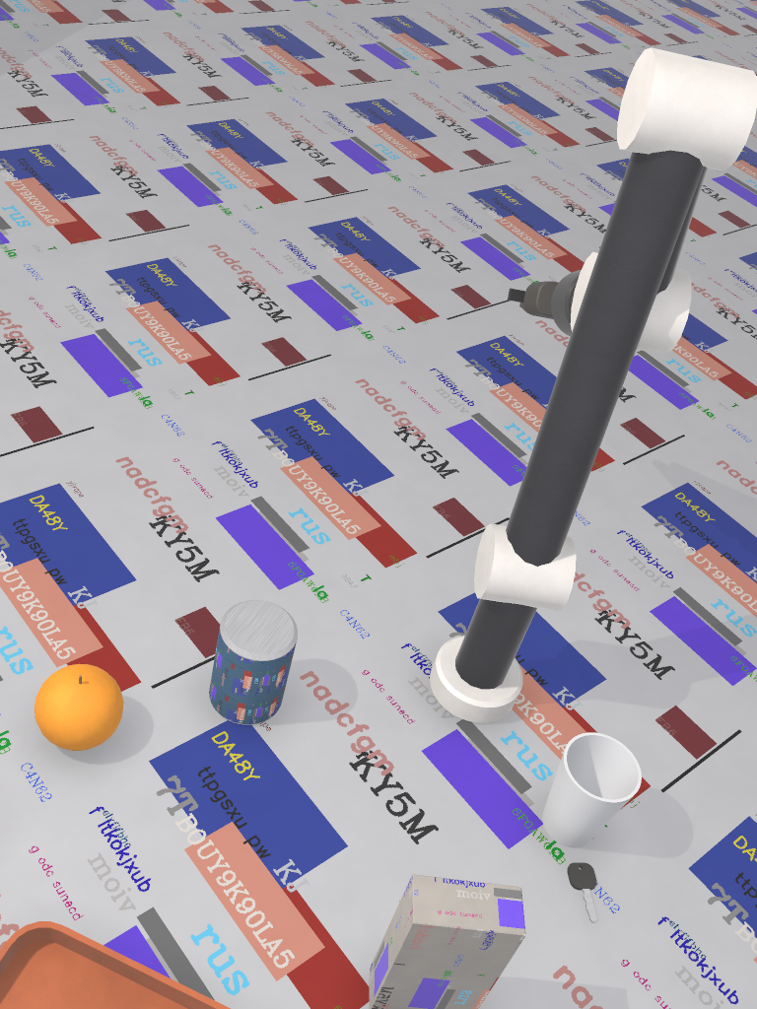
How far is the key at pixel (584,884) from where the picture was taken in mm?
Estimated at 1022 mm.

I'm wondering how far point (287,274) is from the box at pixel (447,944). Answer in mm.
It's about 1139 mm.

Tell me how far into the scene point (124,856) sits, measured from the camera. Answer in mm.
The depth is 952 mm.

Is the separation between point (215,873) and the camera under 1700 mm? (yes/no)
Yes.

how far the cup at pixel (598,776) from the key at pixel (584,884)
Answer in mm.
Approximately 101 mm.

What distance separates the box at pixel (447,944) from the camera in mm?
It's 810 mm away.

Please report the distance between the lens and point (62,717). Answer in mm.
Around 970 mm.

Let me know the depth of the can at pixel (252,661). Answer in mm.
About 1005 mm.

